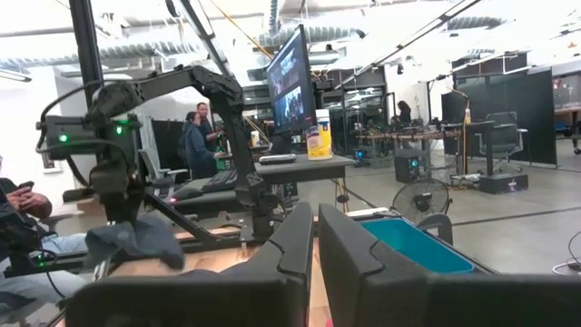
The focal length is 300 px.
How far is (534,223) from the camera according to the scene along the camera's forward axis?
258.7 cm

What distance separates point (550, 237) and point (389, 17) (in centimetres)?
329.5

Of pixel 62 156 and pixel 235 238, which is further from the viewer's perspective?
pixel 235 238

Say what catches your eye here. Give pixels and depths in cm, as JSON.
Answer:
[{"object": "blue hat", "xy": [134, 240], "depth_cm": 56.2}]

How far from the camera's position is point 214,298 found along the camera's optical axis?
0.04 meters

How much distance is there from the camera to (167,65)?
442.3 centimetres

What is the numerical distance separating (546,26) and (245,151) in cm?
597.7

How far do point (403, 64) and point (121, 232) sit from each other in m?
5.35

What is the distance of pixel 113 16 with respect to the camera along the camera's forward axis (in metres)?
3.63

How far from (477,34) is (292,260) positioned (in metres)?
6.03

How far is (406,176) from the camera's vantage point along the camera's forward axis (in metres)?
4.27

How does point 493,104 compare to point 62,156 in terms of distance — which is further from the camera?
point 493,104

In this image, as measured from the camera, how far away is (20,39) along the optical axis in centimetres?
366.6

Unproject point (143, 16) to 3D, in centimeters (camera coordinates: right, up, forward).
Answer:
(-179.8, 186.3, 367.1)

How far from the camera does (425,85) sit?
499.7cm

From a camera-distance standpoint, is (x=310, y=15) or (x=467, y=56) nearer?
(x=310, y=15)

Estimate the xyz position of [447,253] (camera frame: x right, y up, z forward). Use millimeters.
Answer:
(259, -144, 476)

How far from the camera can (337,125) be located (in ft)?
17.13
